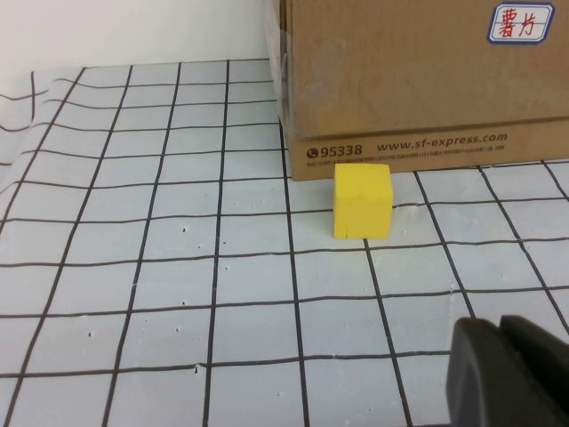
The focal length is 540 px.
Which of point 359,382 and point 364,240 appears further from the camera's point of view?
point 364,240

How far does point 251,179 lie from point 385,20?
0.501 ft

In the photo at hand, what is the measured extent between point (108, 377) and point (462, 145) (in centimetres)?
28.4

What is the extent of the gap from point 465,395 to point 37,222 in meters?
0.347

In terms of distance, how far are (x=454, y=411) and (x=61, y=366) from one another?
0.239 metres

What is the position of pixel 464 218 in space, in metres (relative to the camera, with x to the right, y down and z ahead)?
(0.125, -0.001, 0.368)

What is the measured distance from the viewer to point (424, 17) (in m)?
0.320

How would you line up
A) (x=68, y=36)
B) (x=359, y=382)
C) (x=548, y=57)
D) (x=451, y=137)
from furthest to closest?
(x=68, y=36)
(x=451, y=137)
(x=548, y=57)
(x=359, y=382)

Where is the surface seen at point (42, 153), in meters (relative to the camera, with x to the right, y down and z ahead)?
(-0.196, -0.055, 0.445)

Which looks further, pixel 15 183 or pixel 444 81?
pixel 15 183

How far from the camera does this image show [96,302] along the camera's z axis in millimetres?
324

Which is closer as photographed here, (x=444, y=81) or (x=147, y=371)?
(x=147, y=371)

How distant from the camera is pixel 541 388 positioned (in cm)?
8.2

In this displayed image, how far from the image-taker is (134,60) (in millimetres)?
564

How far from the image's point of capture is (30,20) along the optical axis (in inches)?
20.70

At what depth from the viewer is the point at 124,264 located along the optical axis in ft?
1.137

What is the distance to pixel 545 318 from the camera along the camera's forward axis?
11.90 inches

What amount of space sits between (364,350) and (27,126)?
0.392m

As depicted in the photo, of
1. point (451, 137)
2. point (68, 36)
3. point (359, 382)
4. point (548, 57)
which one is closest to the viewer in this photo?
point (359, 382)

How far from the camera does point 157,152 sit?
1.461 ft

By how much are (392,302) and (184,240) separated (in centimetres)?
14.3

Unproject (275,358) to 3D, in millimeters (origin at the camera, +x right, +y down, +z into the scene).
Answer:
(-3, 74, 288)

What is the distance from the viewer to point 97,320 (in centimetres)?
31.3
